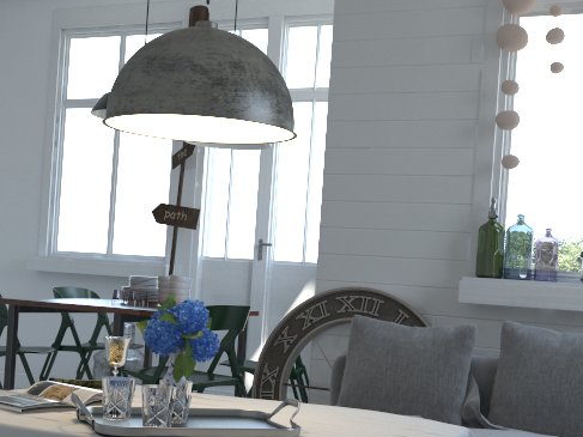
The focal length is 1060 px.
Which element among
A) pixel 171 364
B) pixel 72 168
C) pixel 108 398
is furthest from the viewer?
pixel 72 168

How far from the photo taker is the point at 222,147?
825 cm

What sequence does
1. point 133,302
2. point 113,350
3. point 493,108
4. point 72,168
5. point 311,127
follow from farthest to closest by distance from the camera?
point 133,302
point 72,168
point 311,127
point 493,108
point 113,350

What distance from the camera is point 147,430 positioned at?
2.69m

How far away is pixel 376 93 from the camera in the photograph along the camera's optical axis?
19.3ft

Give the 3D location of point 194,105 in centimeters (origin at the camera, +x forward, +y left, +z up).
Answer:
(300, 27, 31)

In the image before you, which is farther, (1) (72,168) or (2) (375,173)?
(1) (72,168)

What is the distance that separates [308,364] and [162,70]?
572cm

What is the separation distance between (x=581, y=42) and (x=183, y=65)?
3.08m

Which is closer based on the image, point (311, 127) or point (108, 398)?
point (108, 398)

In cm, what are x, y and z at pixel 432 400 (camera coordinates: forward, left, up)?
(489, -65, -84)

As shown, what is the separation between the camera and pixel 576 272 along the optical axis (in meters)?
5.41

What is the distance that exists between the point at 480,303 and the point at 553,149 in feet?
2.90

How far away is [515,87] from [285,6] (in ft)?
12.3

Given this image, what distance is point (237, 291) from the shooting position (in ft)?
29.0

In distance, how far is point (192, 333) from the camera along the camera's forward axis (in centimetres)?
318

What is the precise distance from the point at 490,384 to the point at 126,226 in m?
5.05

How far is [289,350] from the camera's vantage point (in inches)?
231

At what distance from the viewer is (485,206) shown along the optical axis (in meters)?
5.57

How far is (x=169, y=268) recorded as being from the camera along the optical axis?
28.9 ft

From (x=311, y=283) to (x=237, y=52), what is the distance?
219 inches

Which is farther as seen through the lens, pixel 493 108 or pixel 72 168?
pixel 72 168

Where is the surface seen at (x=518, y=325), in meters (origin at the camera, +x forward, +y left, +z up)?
(5.05, -1.07, -0.51)
